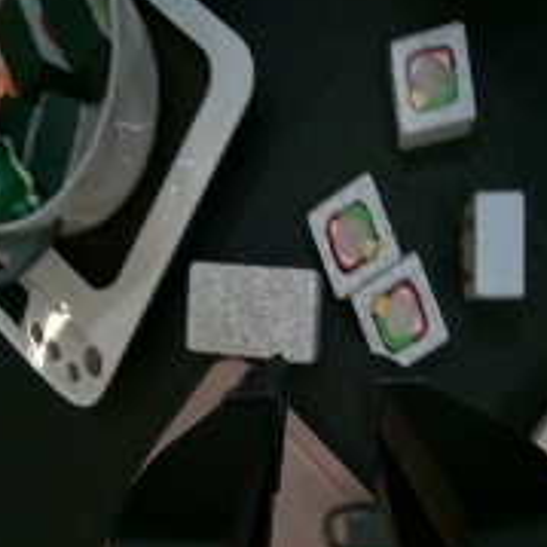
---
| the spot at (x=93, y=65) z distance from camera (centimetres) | 23.4 |
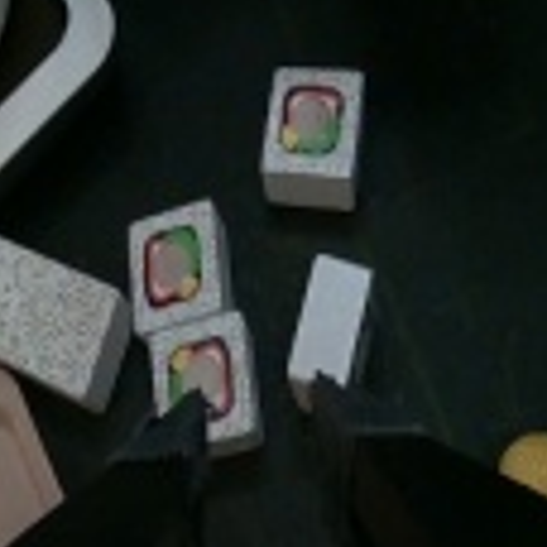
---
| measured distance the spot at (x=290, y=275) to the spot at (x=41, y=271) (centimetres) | 10.4 |
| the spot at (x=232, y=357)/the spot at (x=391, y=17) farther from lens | spot at (x=391, y=17) |
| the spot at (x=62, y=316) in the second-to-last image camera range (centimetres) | 27.3 |
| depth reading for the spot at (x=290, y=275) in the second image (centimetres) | 31.2 |
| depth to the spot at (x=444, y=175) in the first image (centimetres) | 25.8 |
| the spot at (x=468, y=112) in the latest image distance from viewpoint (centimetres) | 32.1 |
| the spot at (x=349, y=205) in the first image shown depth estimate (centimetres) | 24.7 |
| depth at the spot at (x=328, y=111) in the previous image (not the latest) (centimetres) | 27.6 |
